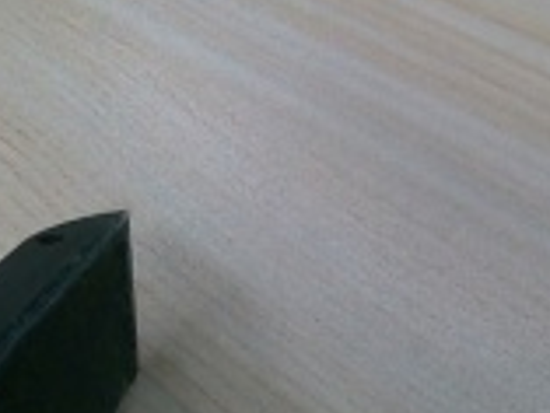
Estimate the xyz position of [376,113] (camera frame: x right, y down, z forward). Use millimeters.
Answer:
(17, -15, 123)

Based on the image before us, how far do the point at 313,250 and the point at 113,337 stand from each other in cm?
3.6

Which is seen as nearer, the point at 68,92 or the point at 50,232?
the point at 50,232

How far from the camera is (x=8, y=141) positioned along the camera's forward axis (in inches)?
4.98

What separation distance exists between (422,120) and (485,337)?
0.122 ft

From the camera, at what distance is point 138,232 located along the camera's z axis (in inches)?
4.59

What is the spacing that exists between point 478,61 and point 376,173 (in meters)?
0.028

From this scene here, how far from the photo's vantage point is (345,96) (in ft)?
0.410

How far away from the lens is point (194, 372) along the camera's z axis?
0.346 ft

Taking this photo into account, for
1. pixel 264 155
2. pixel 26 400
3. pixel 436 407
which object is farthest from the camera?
pixel 264 155

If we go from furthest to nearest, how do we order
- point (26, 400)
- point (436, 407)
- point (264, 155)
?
point (264, 155) → point (436, 407) → point (26, 400)

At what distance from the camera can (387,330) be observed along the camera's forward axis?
106 mm

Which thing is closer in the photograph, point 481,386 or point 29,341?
point 29,341

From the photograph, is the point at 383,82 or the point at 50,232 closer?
the point at 50,232

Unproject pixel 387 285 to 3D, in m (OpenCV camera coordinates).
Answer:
(0.016, 0.011, 0.109)

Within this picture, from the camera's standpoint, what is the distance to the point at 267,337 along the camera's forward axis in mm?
107

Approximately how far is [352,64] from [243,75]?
18mm

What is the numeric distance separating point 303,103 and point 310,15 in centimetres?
1.9

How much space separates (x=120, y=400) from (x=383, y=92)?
0.205 feet

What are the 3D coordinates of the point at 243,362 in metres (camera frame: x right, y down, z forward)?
(-0.004, 0.021, 0.106)

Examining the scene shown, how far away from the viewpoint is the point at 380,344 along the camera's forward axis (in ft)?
0.344

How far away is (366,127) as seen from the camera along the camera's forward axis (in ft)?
0.399

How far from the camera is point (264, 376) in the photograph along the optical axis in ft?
0.342
